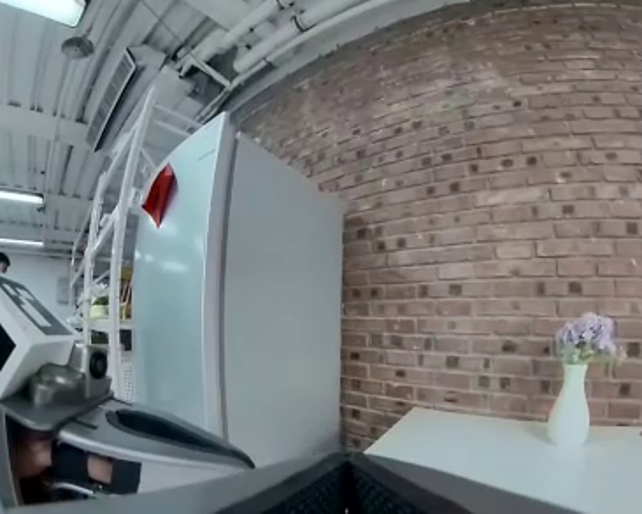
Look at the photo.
What depth would a depth sensor at the camera report for the spot at <164, 262> in centimetres? Answer in a sentence.
Answer: Judging by eye, the spot at <164, 262> is 65.9 cm from the camera.
Give me the range from the camera to the spot at <249, 232>. Measure in centimetres. Answer in a sentence.
Answer: The depth at the spot at <249, 232> is 64.8 cm.
I want to know how far the spot at <549, 228> is from the camera. Measure in centimetres. Answer in a sentence.
Answer: The spot at <549, 228> appears at a camera distance of 64.1 cm.
How far does the spot at <509, 225> lie from the point of view of this shot in centimetres? Answer in a sentence.
Answer: The distance from the camera to the spot at <509, 225> is 71.8 cm.
how far the spot at <549, 228> from the spot at <292, 356>
Measure in centimetres. Answer in a sentence.
Answer: The direct distance between the spot at <549, 228> and the spot at <292, 356> works out to 85.0 cm.
Please tell me the depth of the spot at <570, 188> as seen from the camera. Measure in centimetres. Answer in a sentence.
Answer: The spot at <570, 188> sits 62.3 cm from the camera.
